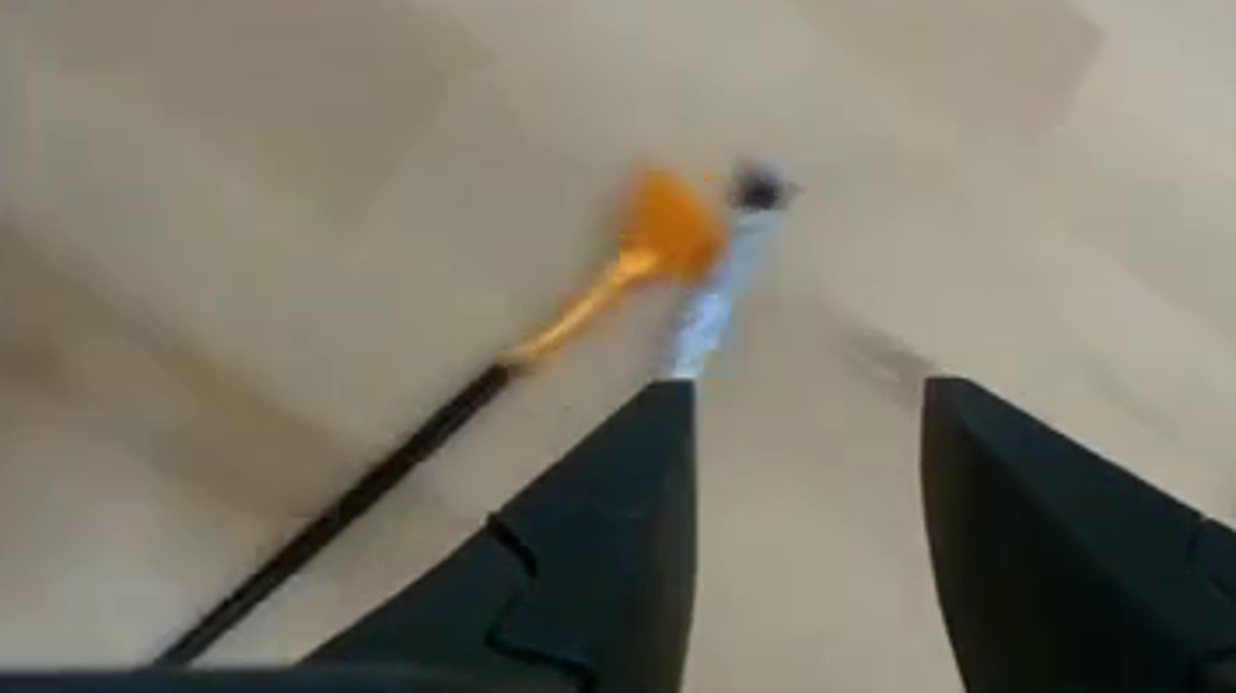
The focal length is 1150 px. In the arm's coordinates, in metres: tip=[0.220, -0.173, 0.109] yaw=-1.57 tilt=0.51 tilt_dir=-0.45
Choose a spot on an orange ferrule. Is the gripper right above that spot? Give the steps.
Orange ferrule: pixel (600, 292)
Where the gripper would land: (628, 392)
Gap right in the image: about -0.006 m
Gap up in the image: about 0.020 m
Image right, in the arm's axes = (cos(yaw), sin(yaw)) = (cos(-1.57), sin(-1.57)) = (0.001, -1.000)
Image up, in the arm's axes = (-sin(yaw), cos(yaw)) = (1.000, 0.001)
Move = gap right * image right + gap up * image up = -0.006 * (0.001, -1.000) + 0.020 * (1.000, 0.001) = (0.020, 0.006) m
Goal = tip + move = (0.220, -0.173) + (0.020, 0.006) = (0.240, -0.167) m
Distance to move = sqrt(0.020^2 + 0.006^2) = 0.021 m
Lined up (within 0.02 m)? 0.021 >= 0.02, so no
